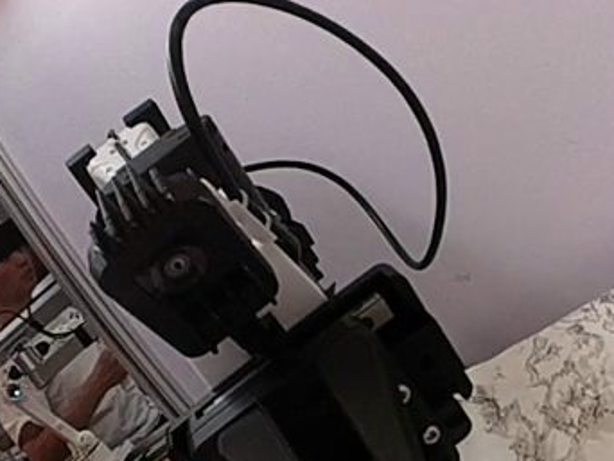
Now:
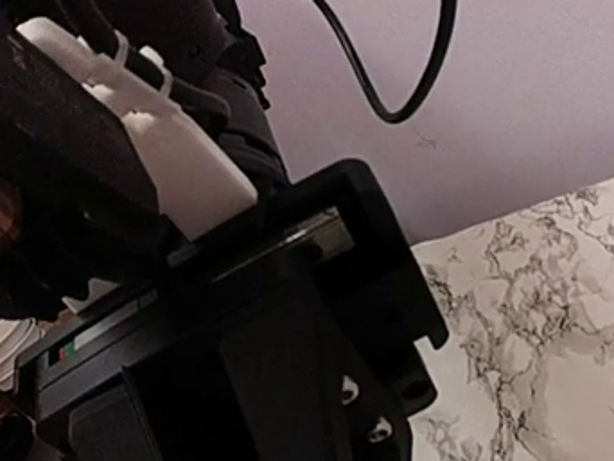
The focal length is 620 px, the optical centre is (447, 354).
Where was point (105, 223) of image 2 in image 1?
moved
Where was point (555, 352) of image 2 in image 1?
[590, 436]
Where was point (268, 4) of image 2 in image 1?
[302, 175]
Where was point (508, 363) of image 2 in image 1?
[551, 453]
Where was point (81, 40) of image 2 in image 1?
moved
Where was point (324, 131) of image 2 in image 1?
hidden
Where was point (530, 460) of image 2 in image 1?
out of view
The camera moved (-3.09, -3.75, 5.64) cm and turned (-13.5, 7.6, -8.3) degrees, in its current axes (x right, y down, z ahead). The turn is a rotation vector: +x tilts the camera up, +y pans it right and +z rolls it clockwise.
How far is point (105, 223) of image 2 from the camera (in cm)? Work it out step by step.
Match in image 1: it moved, so can't triangulate
Estimated depth ≈ 7.7 cm
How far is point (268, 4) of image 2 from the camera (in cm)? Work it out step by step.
Match in image 1: (302, 175)
Lens distortion: too large to triangulate
Estimated depth ≈ 50.6 cm
